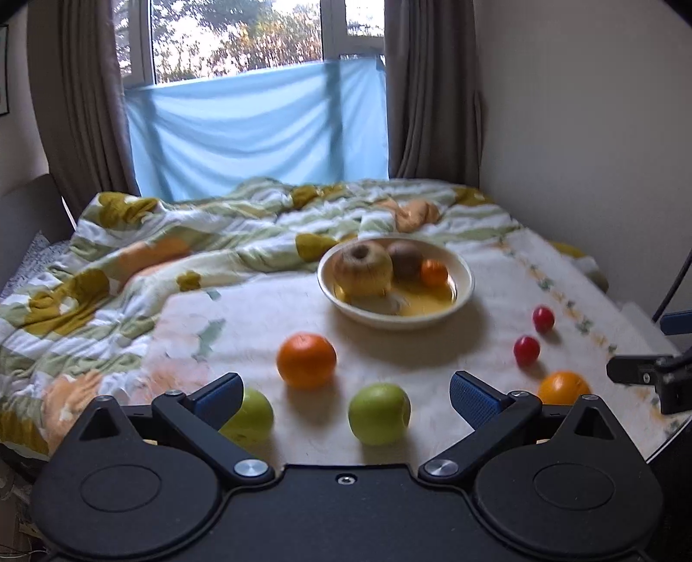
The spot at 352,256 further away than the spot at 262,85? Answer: no
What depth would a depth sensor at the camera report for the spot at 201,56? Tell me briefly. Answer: Close to 107.0cm.
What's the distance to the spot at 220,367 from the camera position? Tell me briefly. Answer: Maybe 32.3cm.
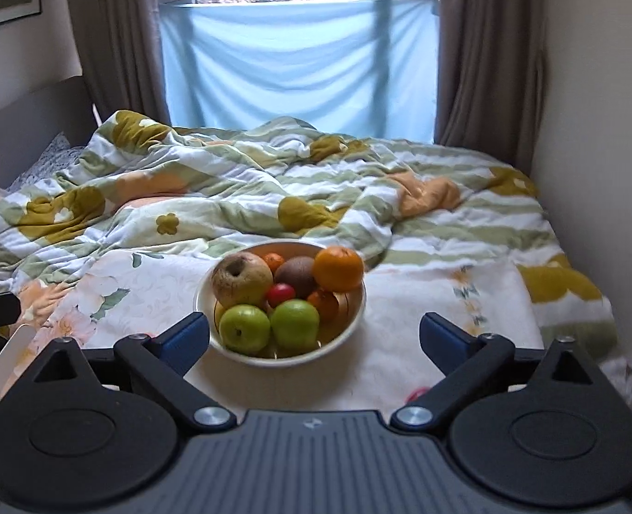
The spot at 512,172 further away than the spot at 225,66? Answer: no
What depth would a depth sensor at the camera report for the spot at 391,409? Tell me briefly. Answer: Close to 30.6cm.
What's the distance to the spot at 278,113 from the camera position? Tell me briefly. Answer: Maybe 150.3cm.
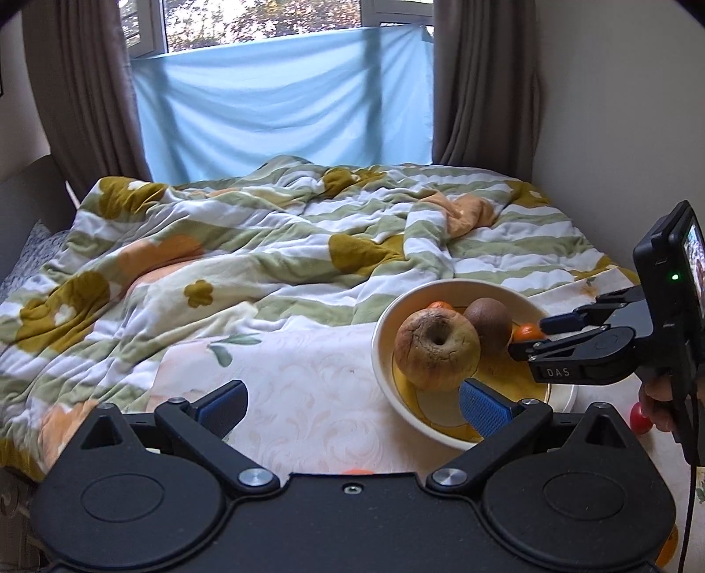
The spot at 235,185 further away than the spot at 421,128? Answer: no
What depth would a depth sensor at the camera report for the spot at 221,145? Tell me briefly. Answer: Close to 122.8cm.
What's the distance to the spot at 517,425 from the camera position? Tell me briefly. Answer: Maybe 8.0cm.
